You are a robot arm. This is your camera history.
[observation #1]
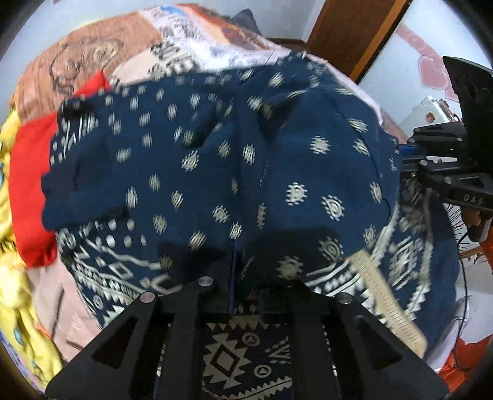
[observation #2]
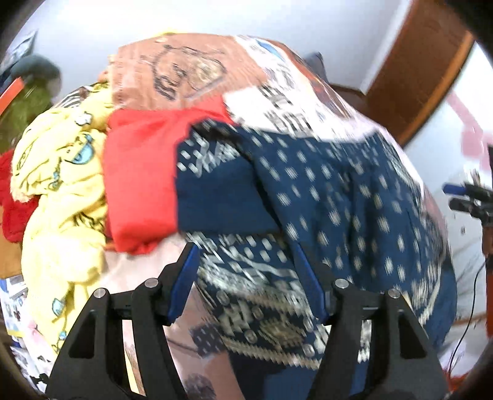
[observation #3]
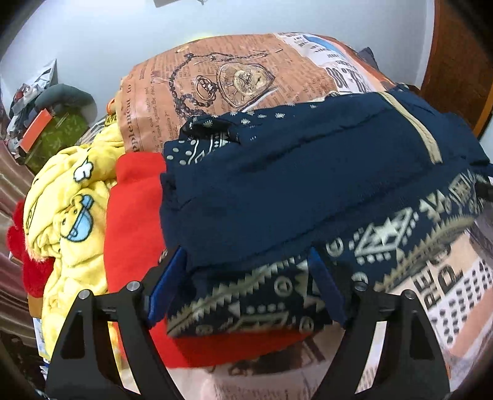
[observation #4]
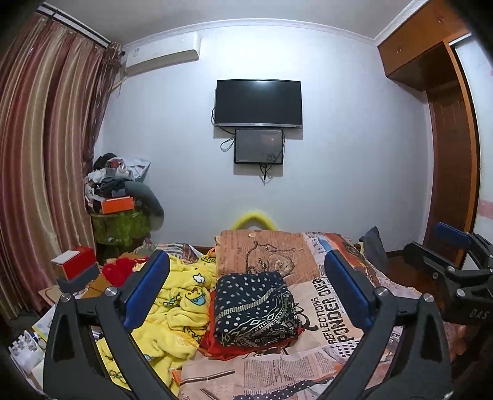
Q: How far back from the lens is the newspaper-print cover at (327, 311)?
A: around 42.1 cm
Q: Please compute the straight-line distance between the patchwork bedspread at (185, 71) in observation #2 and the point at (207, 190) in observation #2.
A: around 38.6 cm
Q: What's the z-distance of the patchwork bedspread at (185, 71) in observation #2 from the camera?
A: around 40.2 cm
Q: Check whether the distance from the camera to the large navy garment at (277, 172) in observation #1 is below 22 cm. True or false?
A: true
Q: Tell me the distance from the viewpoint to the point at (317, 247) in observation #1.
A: around 7.9 cm
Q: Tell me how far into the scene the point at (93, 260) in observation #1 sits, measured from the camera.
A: around 11.5 cm
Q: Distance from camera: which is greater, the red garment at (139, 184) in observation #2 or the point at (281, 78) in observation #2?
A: the point at (281, 78) in observation #2
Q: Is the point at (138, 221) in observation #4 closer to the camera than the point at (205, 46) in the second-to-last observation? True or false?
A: false
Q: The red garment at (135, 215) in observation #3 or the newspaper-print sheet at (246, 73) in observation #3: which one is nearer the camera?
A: the red garment
